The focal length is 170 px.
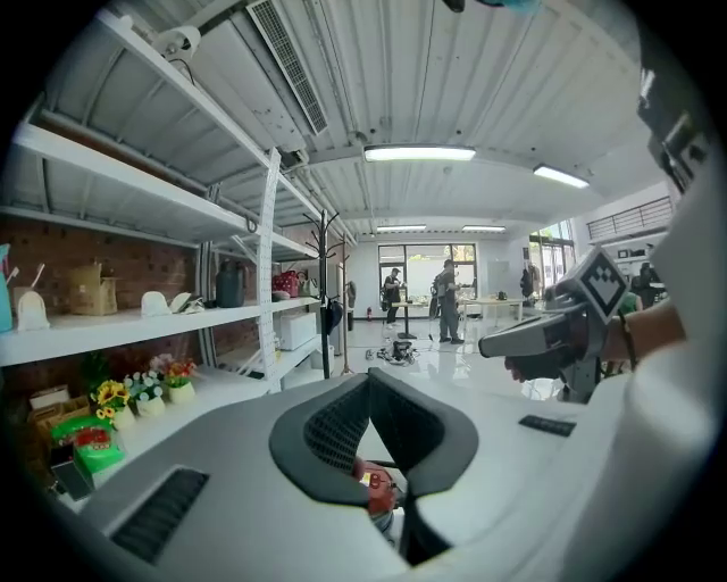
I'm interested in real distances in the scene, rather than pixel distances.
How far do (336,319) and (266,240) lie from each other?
0.762 m

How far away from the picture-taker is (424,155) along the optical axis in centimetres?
148.0

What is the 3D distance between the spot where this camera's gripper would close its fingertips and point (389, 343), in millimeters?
3244

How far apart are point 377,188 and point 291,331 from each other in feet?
9.166

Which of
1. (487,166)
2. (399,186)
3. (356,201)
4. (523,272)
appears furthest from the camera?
(523,272)

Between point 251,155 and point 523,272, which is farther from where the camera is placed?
point 523,272

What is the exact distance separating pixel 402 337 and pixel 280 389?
2965 mm

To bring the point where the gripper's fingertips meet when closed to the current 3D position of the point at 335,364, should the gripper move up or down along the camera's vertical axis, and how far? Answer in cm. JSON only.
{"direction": "down", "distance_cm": 102.6}

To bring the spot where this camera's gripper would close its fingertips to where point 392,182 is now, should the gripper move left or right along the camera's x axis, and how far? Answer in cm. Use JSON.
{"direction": "right", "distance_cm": 44.1}

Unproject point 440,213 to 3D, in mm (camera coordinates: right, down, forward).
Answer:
(1692, -1787, 3551)

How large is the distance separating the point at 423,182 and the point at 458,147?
4.420 feet

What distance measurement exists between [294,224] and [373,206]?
7.419 ft

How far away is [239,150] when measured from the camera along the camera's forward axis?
625 millimetres

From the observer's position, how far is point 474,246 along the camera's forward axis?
4.931 meters

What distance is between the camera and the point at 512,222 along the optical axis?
11.751 feet

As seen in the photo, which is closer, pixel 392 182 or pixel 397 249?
pixel 392 182

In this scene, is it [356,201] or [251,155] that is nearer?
[251,155]

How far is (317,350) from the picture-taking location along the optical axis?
186.5 cm

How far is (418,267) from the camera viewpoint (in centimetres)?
501.2

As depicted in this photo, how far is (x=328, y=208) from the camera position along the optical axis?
275.8cm

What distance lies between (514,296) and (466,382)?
16.656ft

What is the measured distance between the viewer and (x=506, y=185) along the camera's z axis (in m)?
2.362

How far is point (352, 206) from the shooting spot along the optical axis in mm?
3497

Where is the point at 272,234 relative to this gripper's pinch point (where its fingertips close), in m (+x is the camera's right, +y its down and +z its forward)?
(-0.559, -0.383, 0.791)

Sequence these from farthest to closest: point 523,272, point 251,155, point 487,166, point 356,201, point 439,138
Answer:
point 523,272, point 356,201, point 487,166, point 439,138, point 251,155

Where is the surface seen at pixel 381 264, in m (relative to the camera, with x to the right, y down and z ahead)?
(0.441, -0.796, 5.042)

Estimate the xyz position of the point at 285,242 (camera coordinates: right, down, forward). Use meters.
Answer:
(-0.535, -0.321, 1.052)
